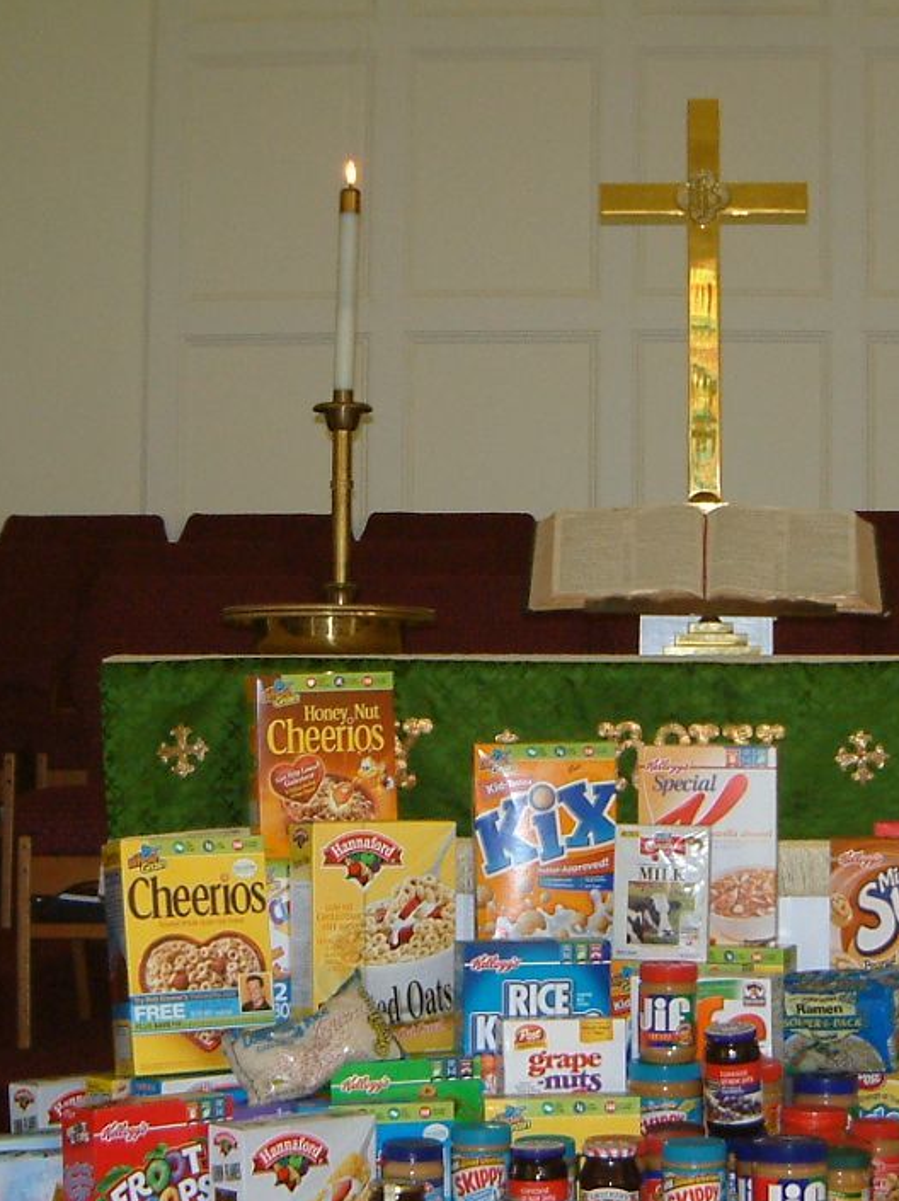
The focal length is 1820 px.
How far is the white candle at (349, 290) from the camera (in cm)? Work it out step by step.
Edges: (351, 159), (343, 394)
Actual size ≈ 34.4 cm
Apparent size = √((351 - 343)² + (394 - 159)²) = 235 px
Depth = focal length · actual size / apparent size = 1820 · 34.4 / 235 = 266.4 cm
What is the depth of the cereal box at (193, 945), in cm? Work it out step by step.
Edges: (192, 833), (192, 1032)
Actual size ≈ 26.1 cm
Apparent size = 1032 - 833 = 199 px
Depth = focal length · actual size / apparent size = 1820 · 26.1 / 199 = 238.7 cm
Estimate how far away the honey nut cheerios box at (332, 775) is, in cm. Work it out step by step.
Edges: (287, 674), (287, 856)
Actual size ≈ 25.2 cm
Apparent size = 856 - 674 = 182 px
Depth = focal length · actual size / apparent size = 1820 · 25.2 / 182 = 252.0 cm
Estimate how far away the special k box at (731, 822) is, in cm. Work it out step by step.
Edges: (714, 745), (714, 944)
Actual size ≈ 27.4 cm
Apparent size = 944 - 745 = 199 px
Depth = focal length · actual size / apparent size = 1820 · 27.4 / 199 = 250.6 cm
